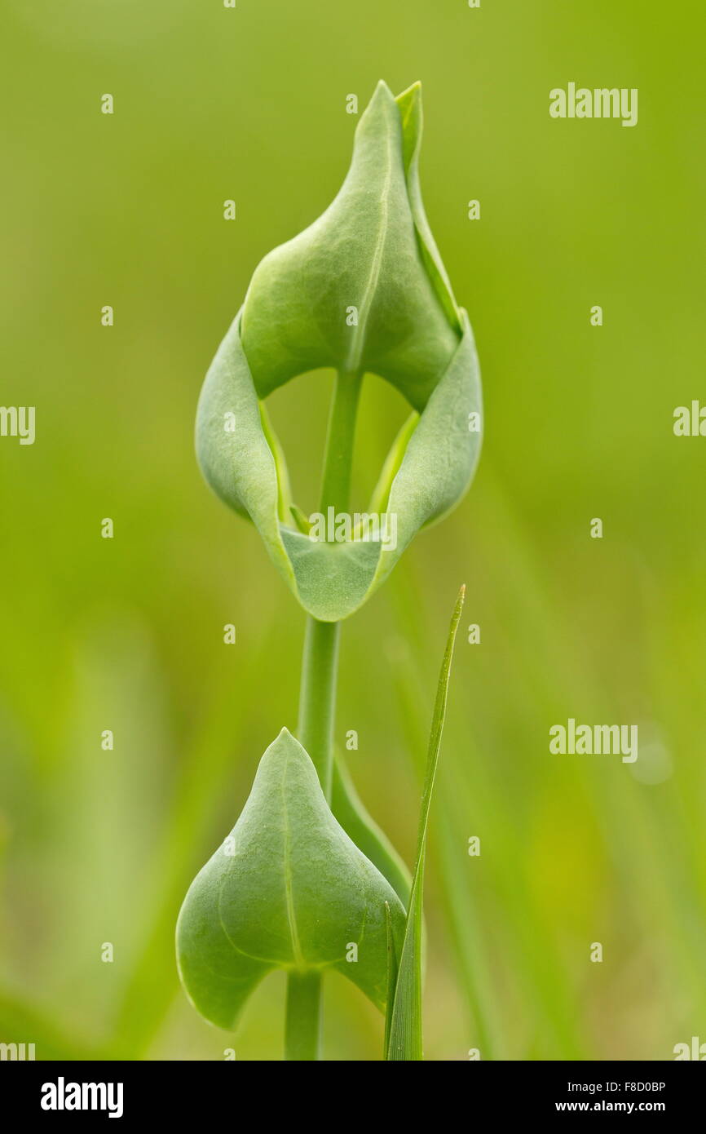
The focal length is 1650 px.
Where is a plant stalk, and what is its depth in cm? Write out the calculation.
Location: (324, 694)
Edges: (296, 1057), (341, 371)
Span in pixels = sqrt((341 - 296)^2 + (1057 - 371)^2) = 687 px
Real span ≈ 3.3 cm
Distance from the camera = focal length * real span / span in pixels = 1650 * 3.3 / 687 = 7.9 cm
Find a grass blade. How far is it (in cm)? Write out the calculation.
Location: (412, 930)
Edges: (399, 1059), (464, 586)
Span in pixels = sqrt((464 - 399)^2 + (1059 - 586)^2) = 477 px
Real span ≈ 2.1 cm
Distance from the camera = focal length * real span / span in pixels = 1650 * 2.1 / 477 = 7.3 cm
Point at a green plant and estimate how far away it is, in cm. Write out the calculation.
Location: (299, 784)
Edges: (293, 1056), (381, 83)
Span in pixels = sqrt((381 - 293)^2 + (1056 - 83)^2) = 977 px
Real span ≈ 4.6 cm
Distance from the camera = focal length * real span / span in pixels = 1650 * 4.6 / 977 = 7.8 cm
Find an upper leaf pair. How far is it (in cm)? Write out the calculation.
Location: (356, 332)
Edges: (315, 613), (383, 83)
Span in pixels = sqrt((383 - 315)^2 + (613 - 83)^2) = 534 px
Real span ≈ 2.5 cm
Distance from the camera = focal length * real span / span in pixels = 1650 * 2.5 / 534 = 7.7 cm
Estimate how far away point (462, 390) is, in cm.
7.9
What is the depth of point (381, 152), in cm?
7.9
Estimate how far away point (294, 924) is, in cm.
7.6
